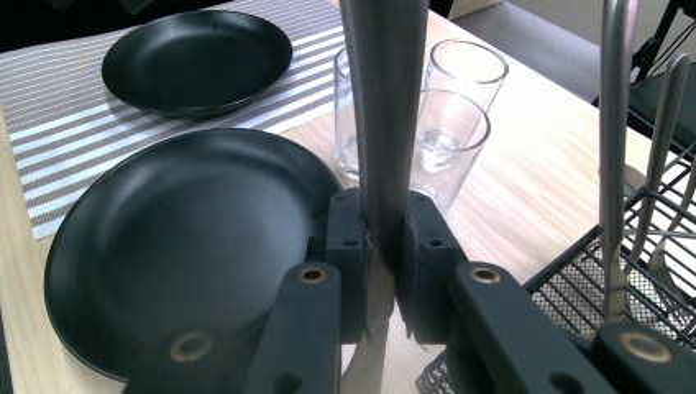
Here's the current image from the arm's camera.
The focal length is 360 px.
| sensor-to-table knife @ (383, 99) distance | 6.8 cm |
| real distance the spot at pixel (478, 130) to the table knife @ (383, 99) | 19.4 cm |
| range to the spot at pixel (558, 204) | 33.7 cm |
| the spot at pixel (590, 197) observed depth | 34.3 cm |
